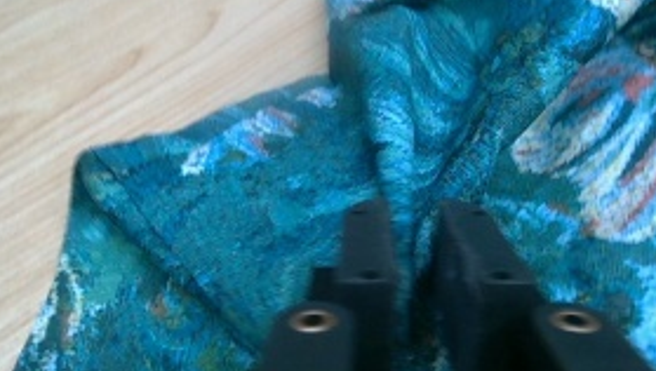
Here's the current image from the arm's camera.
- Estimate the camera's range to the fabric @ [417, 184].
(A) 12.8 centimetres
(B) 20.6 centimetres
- A
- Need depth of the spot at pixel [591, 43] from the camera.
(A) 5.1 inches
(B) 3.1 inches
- A
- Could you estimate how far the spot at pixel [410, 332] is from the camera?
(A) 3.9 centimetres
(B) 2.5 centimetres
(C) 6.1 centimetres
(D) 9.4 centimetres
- D
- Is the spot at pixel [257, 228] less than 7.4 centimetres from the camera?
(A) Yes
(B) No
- B
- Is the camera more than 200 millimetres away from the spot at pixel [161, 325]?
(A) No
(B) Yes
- A
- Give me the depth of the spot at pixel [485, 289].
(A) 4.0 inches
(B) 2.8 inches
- B
